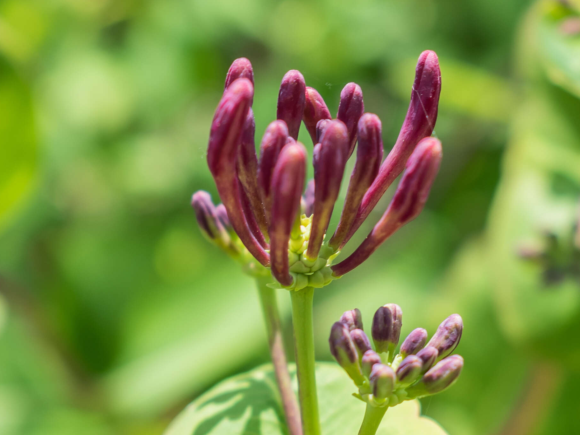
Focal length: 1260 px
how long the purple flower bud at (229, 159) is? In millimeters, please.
26
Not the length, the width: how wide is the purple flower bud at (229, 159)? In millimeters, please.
4
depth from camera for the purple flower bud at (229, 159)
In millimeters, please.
178
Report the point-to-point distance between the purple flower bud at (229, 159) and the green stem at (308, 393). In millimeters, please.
38
